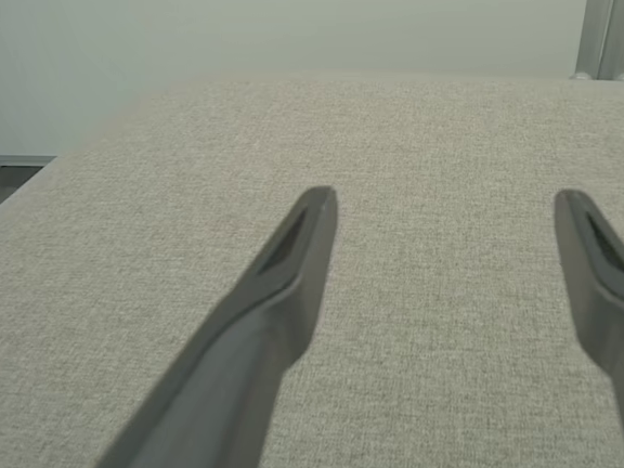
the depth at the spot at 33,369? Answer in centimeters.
24.9 centimeters
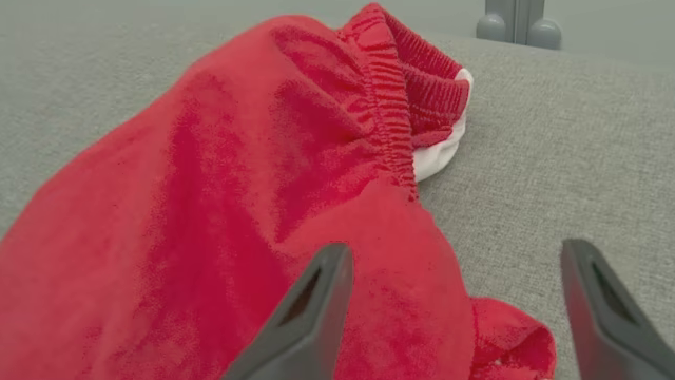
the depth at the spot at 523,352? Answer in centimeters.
14.9 centimeters
